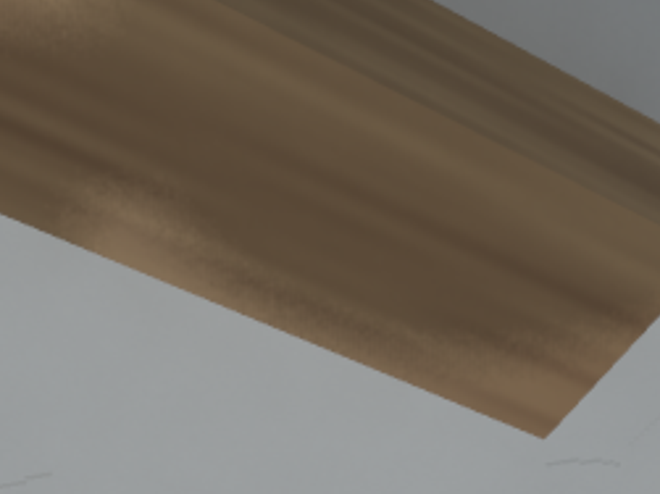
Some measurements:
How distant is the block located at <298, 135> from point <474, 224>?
0.019 metres
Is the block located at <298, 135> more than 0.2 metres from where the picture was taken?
nope
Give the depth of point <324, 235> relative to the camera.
0.125 metres
